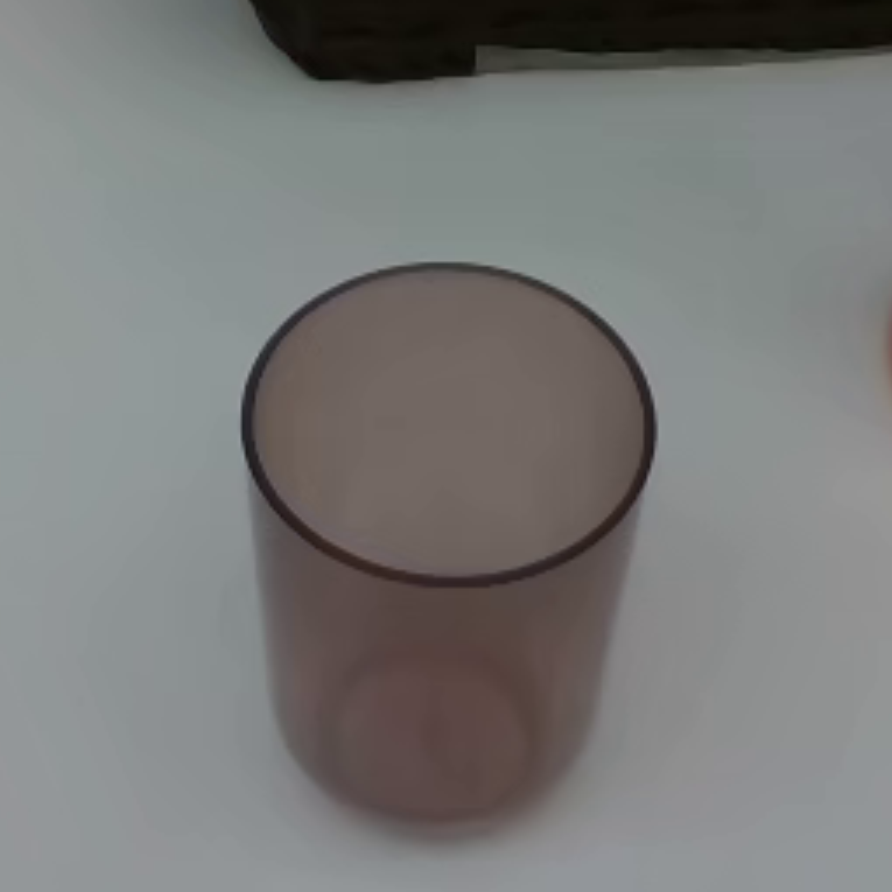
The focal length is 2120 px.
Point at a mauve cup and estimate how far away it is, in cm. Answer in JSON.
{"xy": [452, 425], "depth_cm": 40.0}
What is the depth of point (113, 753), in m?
0.423
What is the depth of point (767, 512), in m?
0.465
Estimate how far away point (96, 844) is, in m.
0.410
